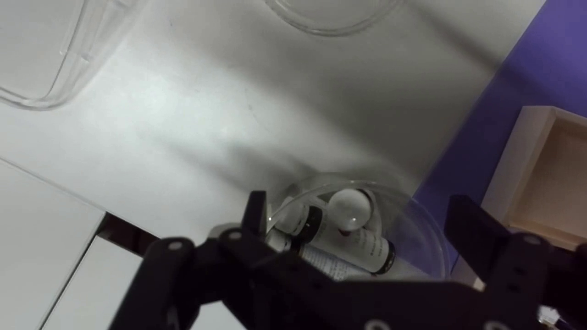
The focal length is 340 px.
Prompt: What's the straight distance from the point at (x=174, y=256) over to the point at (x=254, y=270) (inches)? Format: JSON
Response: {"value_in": 1.0}

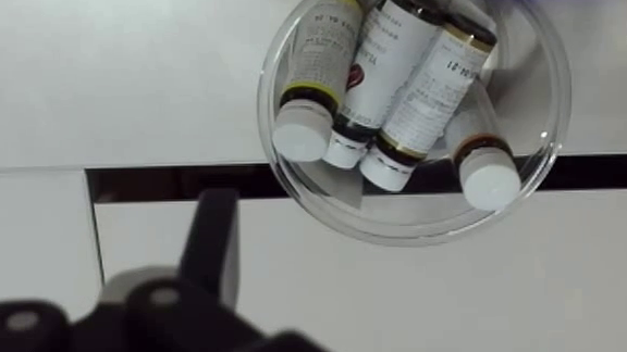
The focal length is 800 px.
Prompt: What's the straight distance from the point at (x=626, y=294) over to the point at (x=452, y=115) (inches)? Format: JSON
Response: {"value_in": 6.6}

